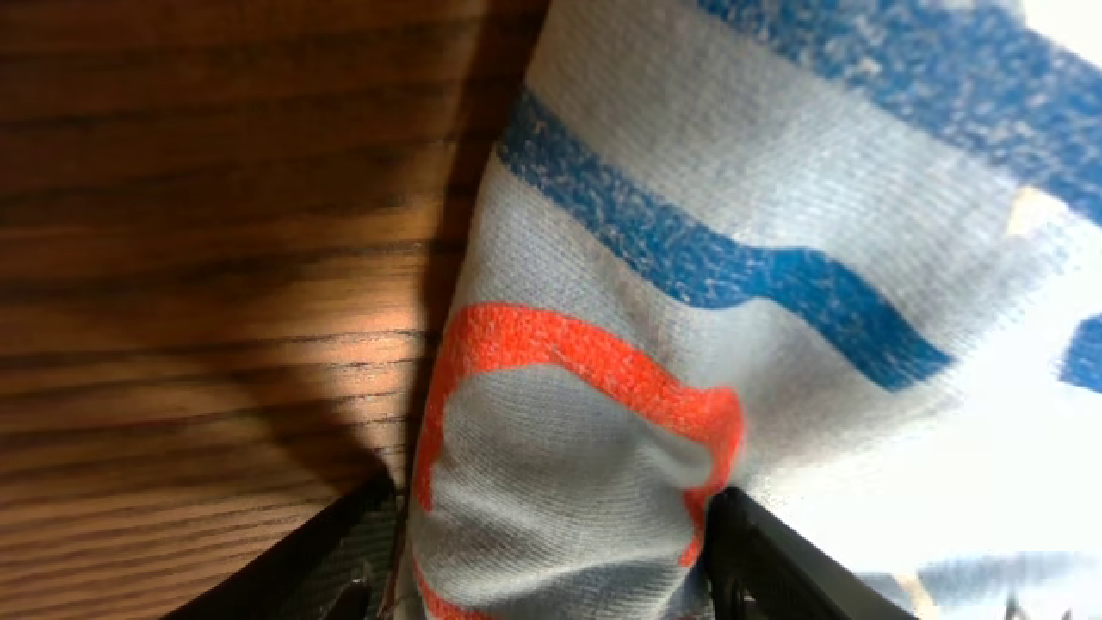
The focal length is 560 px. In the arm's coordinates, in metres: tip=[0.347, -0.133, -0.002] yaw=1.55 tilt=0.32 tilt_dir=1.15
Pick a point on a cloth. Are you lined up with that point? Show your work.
Cloth: pixel (689, 259)
Going straight down, the gripper lands at: (547, 509)
Error right in the picture: about 0.015 m
Error up in the picture: about 0.049 m
Picture right, in the arm's axes = (cos(yaw), sin(yaw)) = (cos(1.55), sin(1.55)) = (0.021, 1.000)
Picture up, in the arm's axes = (-sin(yaw), cos(yaw)) = (-1.000, 0.021)
Move = error right * picture right + error up * picture up = 0.015 * (0.021, 1.000) + 0.049 * (-1.000, 0.021) = (-0.049, 0.016) m
Goal = tip + move = (0.347, -0.133) + (-0.049, 0.016) = (0.298, -0.117) m
Distance to move = sqrt((-0.049)^2 + 0.016^2) = 0.052 m
Lined up (within 0.02 m)? 0.052 >= 0.02, so no
